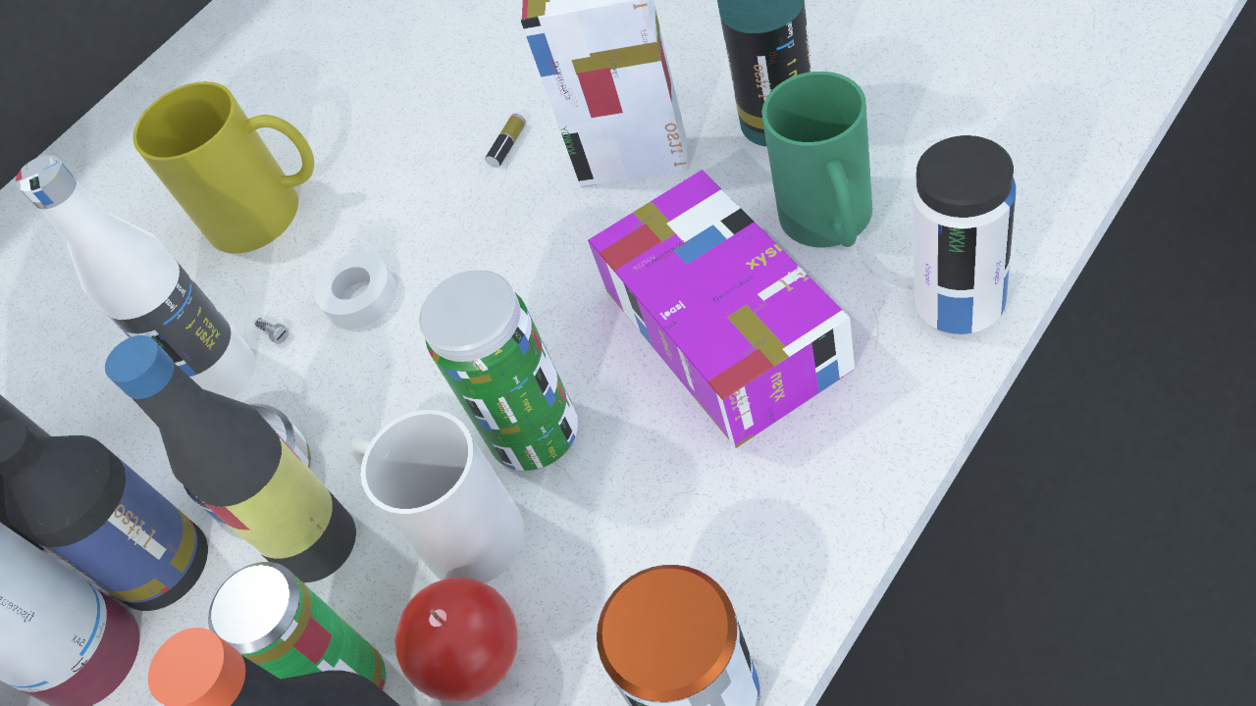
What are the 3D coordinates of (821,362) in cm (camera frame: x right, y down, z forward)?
(12.7, 0.6, 76.4)

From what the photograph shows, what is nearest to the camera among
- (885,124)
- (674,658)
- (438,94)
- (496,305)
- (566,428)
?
(674,658)

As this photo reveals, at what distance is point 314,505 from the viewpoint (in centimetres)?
74.9

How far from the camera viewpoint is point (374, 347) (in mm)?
896

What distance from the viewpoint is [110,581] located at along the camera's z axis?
76.5 cm

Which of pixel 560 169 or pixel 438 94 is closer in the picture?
pixel 560 169

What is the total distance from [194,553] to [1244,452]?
4.363 ft

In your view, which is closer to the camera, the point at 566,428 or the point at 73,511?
the point at 73,511

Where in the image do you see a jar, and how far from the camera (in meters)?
(963, 232), 0.700 meters

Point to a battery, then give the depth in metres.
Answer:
(505,140), 0.976 metres

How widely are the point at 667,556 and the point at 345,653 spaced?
0.675 feet

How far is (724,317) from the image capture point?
2.508ft

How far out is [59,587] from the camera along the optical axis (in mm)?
721

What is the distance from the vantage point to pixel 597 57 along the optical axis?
833 mm

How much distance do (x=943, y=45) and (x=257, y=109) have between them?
2.026 feet

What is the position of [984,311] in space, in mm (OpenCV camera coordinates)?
(234, -27, 768)

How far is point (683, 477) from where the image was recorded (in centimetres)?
77.7

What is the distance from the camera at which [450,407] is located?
0.849 meters

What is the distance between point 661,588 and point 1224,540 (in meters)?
1.141
